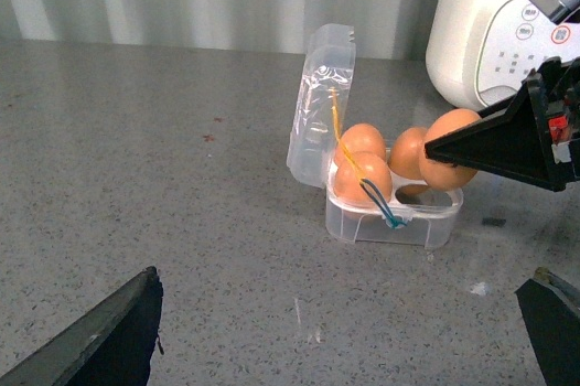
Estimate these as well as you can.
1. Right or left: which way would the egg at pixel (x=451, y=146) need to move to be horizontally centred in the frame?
left
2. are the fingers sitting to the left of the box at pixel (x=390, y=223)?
yep
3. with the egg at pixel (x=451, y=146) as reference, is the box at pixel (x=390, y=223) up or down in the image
down
